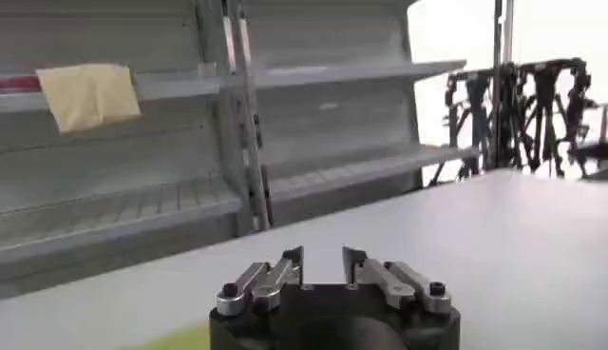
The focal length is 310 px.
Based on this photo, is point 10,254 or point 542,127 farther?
point 542,127

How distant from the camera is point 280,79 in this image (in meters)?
0.963

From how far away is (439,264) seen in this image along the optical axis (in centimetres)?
37.7

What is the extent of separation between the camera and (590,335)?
0.256m

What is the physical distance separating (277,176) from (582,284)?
99.2cm

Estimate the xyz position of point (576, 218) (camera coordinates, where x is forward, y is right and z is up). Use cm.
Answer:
(46.3, 40.4, -5.8)

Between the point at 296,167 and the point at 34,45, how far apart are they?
100.1 cm

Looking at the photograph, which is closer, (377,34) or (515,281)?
(515,281)

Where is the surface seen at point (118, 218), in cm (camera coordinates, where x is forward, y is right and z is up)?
(91.4, -54.7, -11.5)

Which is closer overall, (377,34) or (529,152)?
(377,34)

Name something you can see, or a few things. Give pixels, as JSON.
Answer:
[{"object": "green shirt", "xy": [176, 339]}]

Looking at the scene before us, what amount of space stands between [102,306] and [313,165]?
1.041 metres

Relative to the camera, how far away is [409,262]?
15.30 inches

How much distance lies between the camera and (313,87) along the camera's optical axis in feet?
4.593

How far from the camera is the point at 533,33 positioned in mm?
2160

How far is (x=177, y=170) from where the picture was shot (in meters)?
1.247

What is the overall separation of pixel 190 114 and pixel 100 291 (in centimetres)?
94.3

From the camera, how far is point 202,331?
0.302m
